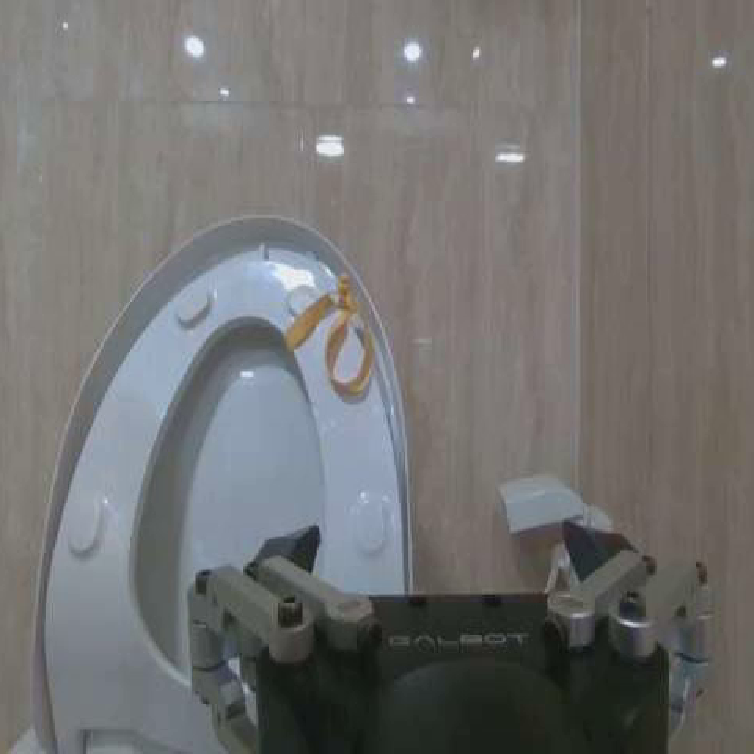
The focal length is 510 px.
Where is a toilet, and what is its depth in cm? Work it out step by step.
Pixel: (215, 440)
Endpoints: (54, 483), (407, 490)
Size in pixels = √((407 - 54)² + (490 - 483)²) = 353 px
Real size ≈ 38.3 cm
Depth = focal length × real size / size in pixels = 510 × 38.3 / 353 = 55.3 cm
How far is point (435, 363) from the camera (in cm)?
85.2
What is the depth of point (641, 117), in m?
0.639
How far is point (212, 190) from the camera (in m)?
0.863
